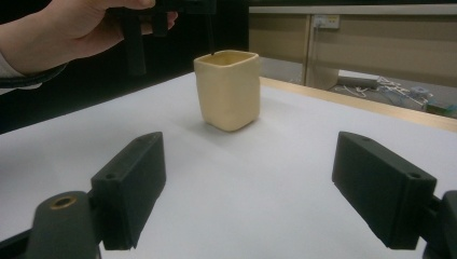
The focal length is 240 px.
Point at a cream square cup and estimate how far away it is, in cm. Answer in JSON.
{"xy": [227, 69], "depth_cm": 32.5}
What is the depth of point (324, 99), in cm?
50.7
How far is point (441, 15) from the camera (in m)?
1.16
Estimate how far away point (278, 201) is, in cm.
25.6
